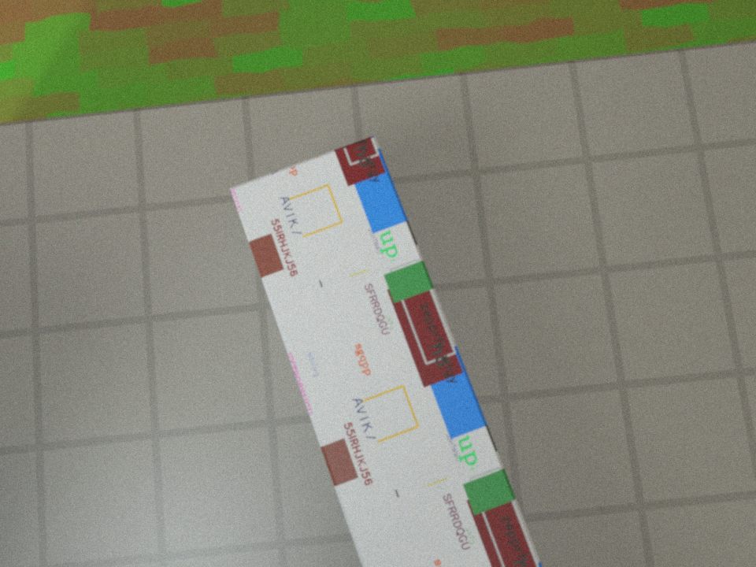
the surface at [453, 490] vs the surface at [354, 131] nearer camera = The surface at [453, 490]
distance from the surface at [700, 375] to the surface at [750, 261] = 4 cm
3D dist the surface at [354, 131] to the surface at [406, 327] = 8 cm
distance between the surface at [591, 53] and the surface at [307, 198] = 112 cm
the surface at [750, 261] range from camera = 22 cm
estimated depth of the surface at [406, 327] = 19 cm
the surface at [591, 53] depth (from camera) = 118 cm
